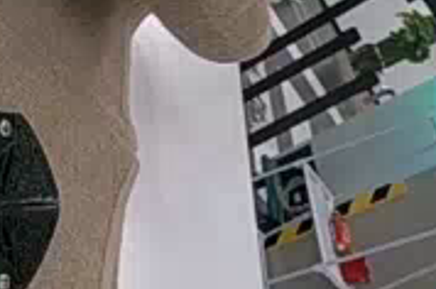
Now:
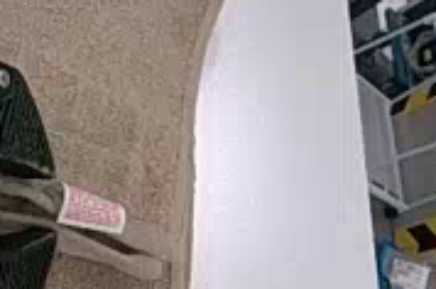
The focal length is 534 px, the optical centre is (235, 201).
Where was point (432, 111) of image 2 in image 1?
[300, 246]
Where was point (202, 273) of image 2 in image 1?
[127, 243]
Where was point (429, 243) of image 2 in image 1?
out of view
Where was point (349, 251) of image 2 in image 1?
[243, 273]
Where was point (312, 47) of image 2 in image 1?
[215, 118]
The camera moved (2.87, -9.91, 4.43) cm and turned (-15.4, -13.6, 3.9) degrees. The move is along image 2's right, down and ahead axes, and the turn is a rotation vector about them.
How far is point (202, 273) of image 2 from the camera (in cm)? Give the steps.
In image 1: (127, 243)
Lens distortion: small
With the camera's turn undone = (127, 243) rotated by (15.4, 13.6, -3.9) degrees = (253, 101)
Disparity in y = 101 - 273 = -172 px
Pixels from centre = 101 - 201 = -100 px
Depth = (focal length * move down - pixels from centre * move ahead) / disparity = (534 * (-9.91) - (-100) * 4.43) / (-172) = (-5291.94 - (-443)) / (-172) = -4848.94 / (-172) = 28.2 cm
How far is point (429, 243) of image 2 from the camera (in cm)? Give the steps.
In image 1: out of view, so can't triangulate
Depth by eye ~ 211.3 cm
